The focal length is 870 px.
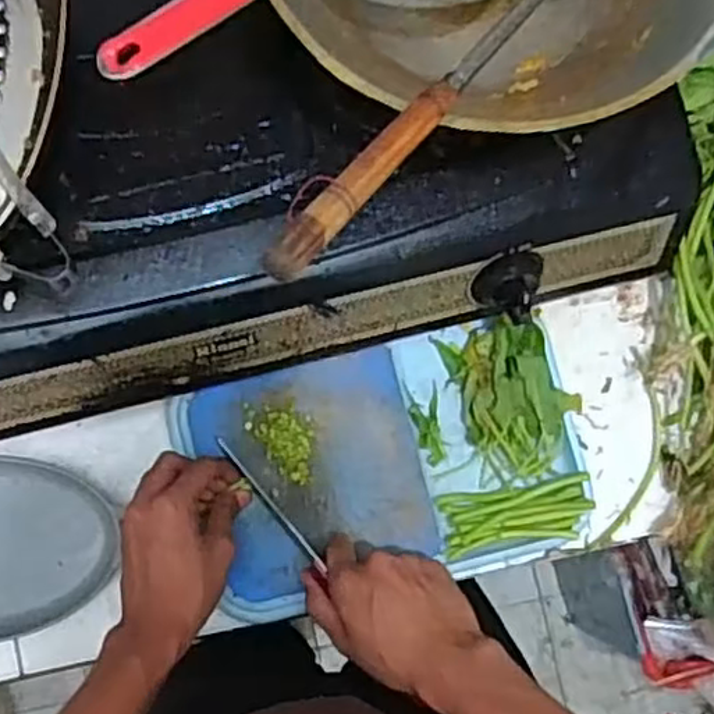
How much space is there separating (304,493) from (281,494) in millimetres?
18

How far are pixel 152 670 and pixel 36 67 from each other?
1.271 ft

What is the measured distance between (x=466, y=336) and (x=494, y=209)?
0.130 metres

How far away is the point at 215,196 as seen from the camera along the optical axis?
0.584m

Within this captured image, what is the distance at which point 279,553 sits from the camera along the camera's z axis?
657 mm

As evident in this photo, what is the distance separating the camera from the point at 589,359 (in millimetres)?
743

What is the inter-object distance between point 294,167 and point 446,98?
0.485 feet

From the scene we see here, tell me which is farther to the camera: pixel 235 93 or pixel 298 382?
pixel 298 382

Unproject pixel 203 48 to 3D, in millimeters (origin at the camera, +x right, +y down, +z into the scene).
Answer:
(-105, -208, 592)

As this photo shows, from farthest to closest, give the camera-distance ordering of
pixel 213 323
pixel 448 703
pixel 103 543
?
pixel 103 543, pixel 213 323, pixel 448 703

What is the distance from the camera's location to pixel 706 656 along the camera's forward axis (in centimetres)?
118.5

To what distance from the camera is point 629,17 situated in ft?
1.917

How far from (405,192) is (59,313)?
9.82 inches

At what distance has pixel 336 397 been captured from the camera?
2.205 feet

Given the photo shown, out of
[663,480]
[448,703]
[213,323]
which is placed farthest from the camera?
[663,480]

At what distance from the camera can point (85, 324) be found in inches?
22.19

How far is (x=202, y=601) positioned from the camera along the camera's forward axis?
558 millimetres

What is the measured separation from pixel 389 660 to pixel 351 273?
260mm

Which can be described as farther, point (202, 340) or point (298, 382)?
point (298, 382)

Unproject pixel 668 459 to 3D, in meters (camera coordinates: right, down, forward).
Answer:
(0.251, 0.085, 0.727)

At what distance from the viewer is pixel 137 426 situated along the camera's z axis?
670 mm

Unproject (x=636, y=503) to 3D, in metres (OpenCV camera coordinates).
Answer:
(0.225, 0.120, 0.723)

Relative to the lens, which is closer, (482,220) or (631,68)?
(631,68)
